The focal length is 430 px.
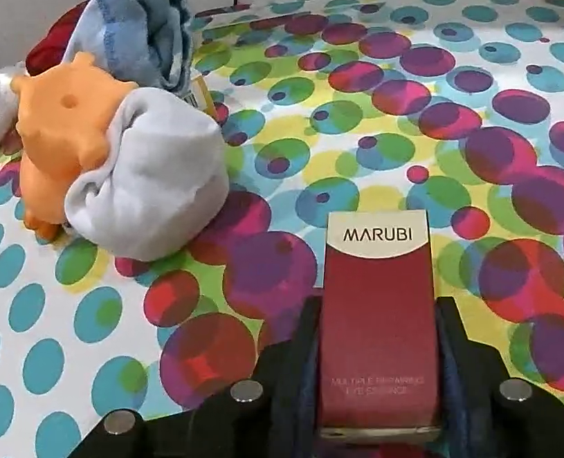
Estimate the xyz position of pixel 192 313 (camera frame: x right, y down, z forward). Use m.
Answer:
(-0.033, 0.030, 0.150)

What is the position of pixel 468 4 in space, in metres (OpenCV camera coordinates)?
(0.118, -0.151, 0.237)

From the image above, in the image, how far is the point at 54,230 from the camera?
189 mm

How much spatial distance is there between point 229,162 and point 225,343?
0.085 metres

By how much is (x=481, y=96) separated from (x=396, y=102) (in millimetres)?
42

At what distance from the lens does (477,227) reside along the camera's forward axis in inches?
5.54

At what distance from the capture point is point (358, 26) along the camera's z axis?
0.789 ft

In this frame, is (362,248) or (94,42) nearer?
(362,248)

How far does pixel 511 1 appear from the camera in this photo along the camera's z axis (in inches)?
9.15

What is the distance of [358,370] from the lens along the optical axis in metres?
0.095

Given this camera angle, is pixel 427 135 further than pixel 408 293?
Yes

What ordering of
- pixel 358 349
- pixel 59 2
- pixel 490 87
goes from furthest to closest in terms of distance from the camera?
pixel 59 2, pixel 490 87, pixel 358 349

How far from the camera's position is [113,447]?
6.8cm

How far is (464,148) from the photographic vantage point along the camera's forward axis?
0.537 feet

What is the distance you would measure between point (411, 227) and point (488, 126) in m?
0.088

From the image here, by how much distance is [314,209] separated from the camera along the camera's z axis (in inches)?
6.42

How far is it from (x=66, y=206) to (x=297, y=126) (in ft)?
0.357

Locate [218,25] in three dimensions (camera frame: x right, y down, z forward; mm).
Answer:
(-51, -143, 280)

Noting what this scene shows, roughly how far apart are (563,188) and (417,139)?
6.5 cm

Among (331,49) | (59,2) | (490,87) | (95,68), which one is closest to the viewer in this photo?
(95,68)

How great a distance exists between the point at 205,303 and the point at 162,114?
0.219 feet

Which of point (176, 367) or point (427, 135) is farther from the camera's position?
point (427, 135)

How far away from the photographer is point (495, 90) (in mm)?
181
